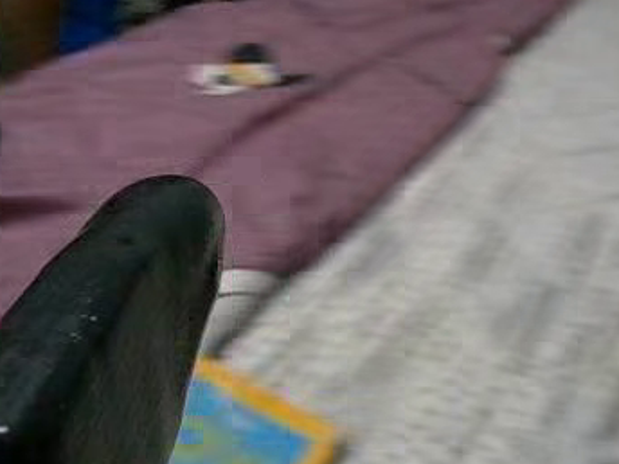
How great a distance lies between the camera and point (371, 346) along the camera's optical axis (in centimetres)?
52.0

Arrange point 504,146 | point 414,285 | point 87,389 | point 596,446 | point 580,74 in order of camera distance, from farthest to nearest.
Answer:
1. point 580,74
2. point 504,146
3. point 414,285
4. point 596,446
5. point 87,389

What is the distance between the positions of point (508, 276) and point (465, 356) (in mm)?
99

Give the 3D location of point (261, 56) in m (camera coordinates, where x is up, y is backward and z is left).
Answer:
(0.209, -0.877, 0.056)

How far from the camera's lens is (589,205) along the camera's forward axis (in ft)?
2.147

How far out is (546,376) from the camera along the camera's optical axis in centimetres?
48.8

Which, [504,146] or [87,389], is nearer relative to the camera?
[87,389]

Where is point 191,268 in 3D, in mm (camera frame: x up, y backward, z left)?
(-4, -89, 14)

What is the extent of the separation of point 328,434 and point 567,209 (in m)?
0.332

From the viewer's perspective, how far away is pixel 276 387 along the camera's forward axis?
0.494 metres

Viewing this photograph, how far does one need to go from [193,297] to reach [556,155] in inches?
27.56

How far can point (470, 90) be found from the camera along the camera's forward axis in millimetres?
813

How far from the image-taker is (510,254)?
598 mm

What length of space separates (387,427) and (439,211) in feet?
0.803

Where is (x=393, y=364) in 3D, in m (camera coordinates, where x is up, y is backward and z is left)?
(-0.091, -0.504, -0.058)

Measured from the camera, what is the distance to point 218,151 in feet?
2.212

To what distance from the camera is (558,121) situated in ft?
2.610

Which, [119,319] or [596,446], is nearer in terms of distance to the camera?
[119,319]

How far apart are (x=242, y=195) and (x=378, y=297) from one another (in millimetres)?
140

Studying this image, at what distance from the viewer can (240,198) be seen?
1.963 feet

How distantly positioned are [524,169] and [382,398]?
329 millimetres

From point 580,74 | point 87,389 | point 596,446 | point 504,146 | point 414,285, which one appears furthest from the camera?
point 580,74
